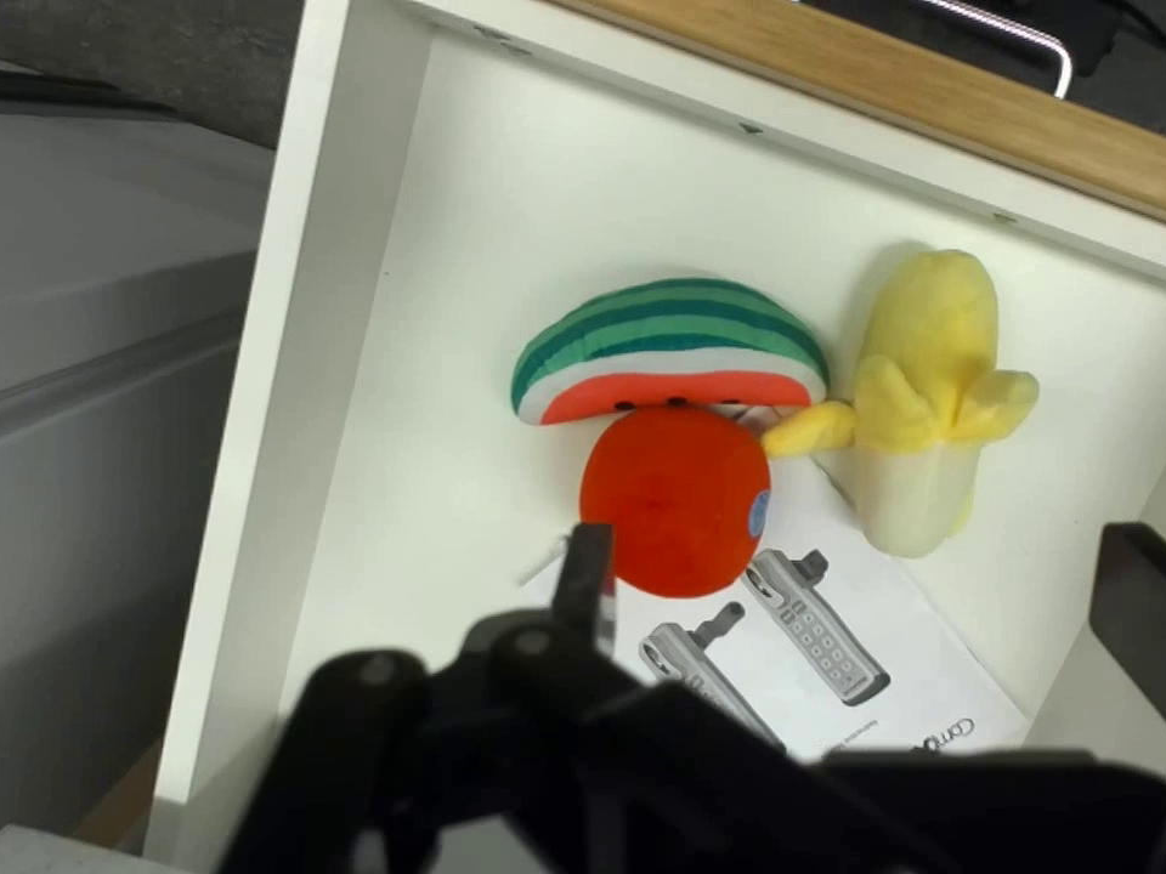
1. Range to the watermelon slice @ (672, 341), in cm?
34.7 cm
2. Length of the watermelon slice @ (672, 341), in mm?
119 mm
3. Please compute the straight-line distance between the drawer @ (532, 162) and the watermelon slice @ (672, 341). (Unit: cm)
10.3 cm
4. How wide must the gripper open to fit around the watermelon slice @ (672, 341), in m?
0.049 m
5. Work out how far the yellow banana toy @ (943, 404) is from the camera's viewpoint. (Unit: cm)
35.1 cm
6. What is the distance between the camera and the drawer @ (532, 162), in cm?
37.5 cm
